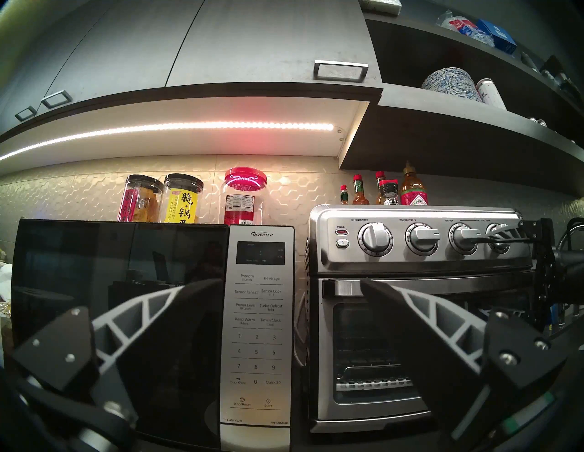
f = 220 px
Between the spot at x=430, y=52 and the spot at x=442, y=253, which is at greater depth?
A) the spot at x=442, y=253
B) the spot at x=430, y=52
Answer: B
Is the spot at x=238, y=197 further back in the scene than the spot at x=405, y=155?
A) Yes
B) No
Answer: B
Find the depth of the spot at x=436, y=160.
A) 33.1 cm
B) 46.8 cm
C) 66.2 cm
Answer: C
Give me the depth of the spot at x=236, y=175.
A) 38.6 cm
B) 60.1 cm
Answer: B
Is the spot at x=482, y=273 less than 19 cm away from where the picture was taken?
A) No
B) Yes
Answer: A
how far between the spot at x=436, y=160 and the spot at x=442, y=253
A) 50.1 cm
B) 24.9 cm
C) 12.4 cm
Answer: A
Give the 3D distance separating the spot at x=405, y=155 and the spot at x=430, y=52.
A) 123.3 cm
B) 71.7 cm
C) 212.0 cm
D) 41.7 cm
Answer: D
